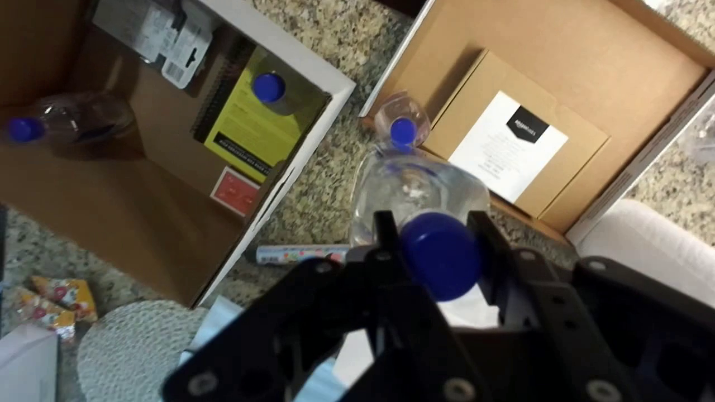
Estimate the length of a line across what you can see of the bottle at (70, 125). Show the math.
True size ≈ 7.3 cm
Opposite edges: (66, 94), (73, 145)
Size in the image = sqrt((73 - 66)^2 + (145 - 94)^2) = 51 px
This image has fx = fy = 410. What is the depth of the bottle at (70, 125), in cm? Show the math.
Depth = focal length * true size / size in the image = 410 * 7.3 / 51 = 58.7 cm
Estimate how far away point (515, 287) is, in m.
0.119
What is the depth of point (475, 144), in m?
0.620
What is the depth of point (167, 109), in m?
0.662
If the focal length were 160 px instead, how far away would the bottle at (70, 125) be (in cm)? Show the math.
Depth = focal length * true size / size in the image = 160 * 7.3 / 51 = 22.9 cm
